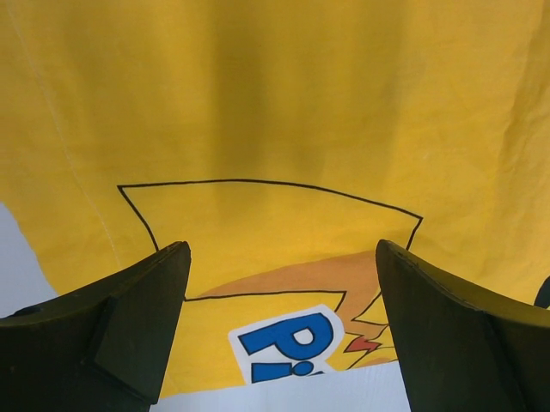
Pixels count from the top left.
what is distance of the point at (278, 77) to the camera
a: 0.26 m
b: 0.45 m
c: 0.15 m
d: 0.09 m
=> c: 0.15 m
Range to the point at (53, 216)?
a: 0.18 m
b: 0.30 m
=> a: 0.18 m
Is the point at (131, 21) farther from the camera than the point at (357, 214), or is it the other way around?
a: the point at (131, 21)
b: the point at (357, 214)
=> b: the point at (357, 214)
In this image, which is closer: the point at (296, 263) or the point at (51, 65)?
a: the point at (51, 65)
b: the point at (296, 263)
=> a: the point at (51, 65)
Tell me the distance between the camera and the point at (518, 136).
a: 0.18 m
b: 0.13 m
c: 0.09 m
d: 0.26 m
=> a: 0.18 m
